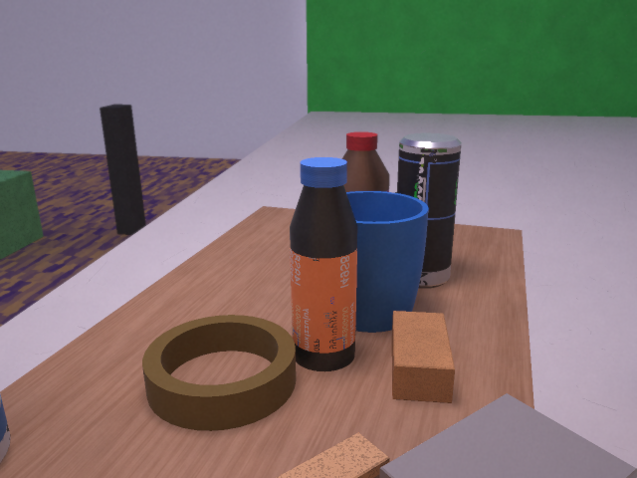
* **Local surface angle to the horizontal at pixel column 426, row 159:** 90 degrees
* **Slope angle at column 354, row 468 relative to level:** 0 degrees
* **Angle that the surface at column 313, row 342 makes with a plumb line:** 0 degrees
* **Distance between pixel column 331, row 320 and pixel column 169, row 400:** 11 centimetres
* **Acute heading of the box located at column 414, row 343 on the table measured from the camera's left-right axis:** 83 degrees
